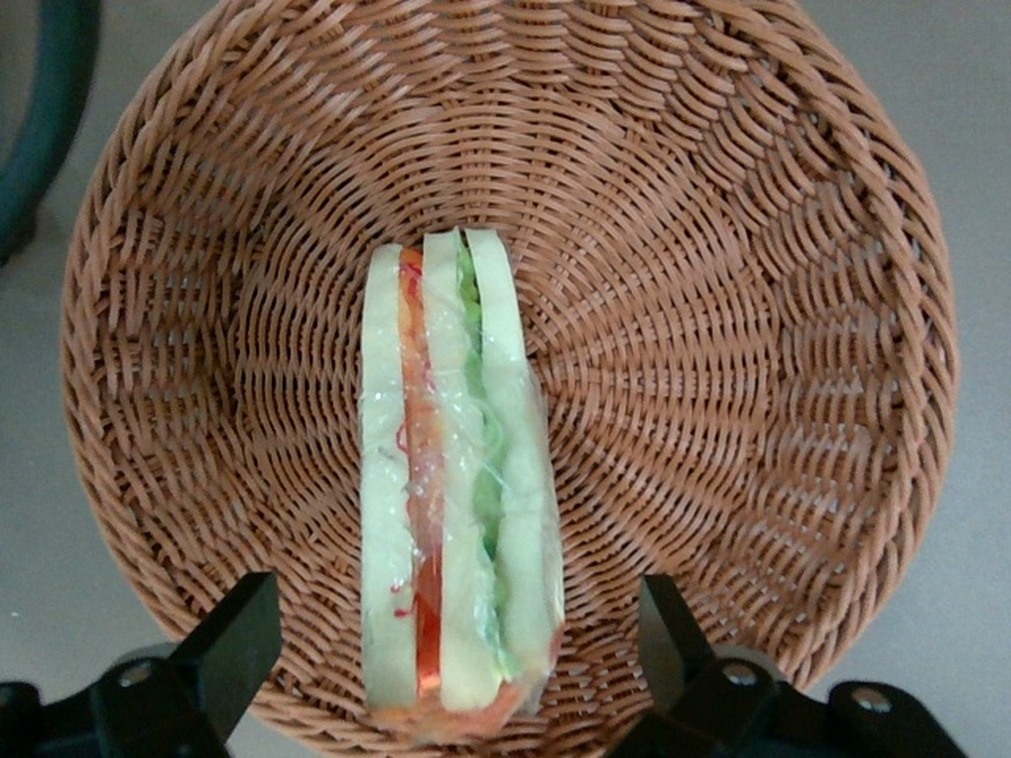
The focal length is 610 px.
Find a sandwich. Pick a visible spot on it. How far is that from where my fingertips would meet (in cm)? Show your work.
Where the fingertips would meet: pixel (464, 583), depth ≈ 16.3 cm
Sandwich: pixel (451, 506), depth ≈ 15.5 cm
Ahead = object depth − fingertip depth = 15.5 − 16.3 = -0.8 cm
Right of the fingertips ≈ -0.3 cm
Down from the fingertips ≈ -2.2 cm
Straight-line distance = √(ahead² + right² + down²) = √((-0.8)² + (-0.3)² + (-2.2)²) = 2.4 cm
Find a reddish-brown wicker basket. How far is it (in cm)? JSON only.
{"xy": [759, 316], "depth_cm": 22.6}
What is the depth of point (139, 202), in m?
0.208
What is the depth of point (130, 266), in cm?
21.5
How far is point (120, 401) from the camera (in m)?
0.222
